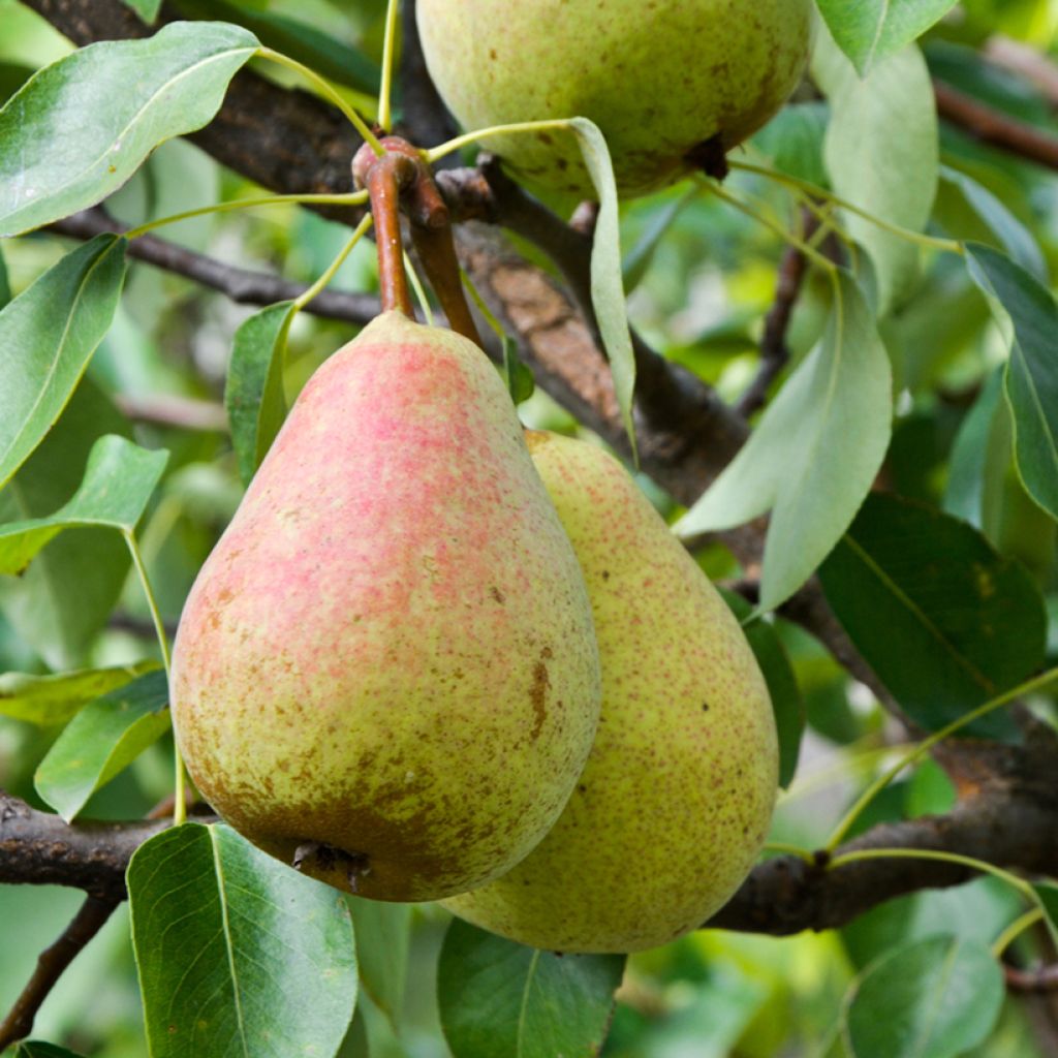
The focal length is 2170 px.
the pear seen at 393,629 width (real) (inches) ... 2.6
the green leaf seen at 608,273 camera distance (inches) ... 15.4
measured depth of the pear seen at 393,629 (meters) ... 0.343
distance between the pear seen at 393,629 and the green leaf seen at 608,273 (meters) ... 0.085
